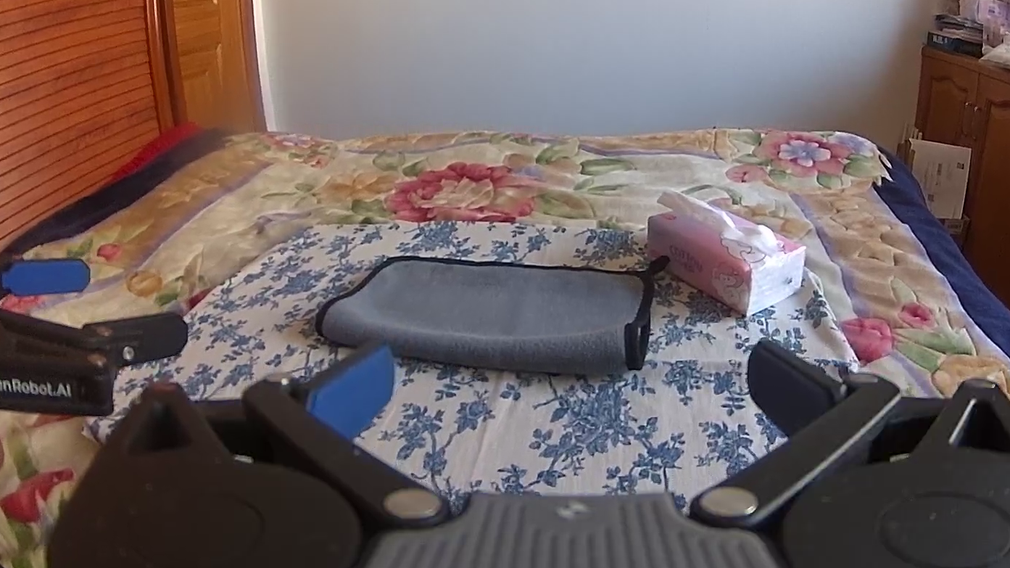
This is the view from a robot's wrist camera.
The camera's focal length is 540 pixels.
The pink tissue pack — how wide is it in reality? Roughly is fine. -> 3 inches
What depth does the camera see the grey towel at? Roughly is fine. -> 20 inches
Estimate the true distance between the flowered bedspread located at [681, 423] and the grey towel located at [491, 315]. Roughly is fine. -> 8 inches
